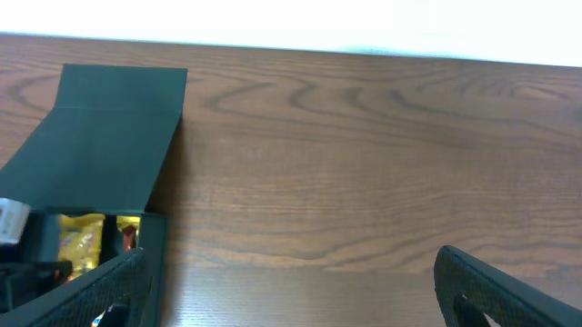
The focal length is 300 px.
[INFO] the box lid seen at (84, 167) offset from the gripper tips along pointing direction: 0.271m
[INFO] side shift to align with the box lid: 0.269m to the left
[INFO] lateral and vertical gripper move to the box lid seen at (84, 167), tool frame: 0.269m to the left and 0.094m down
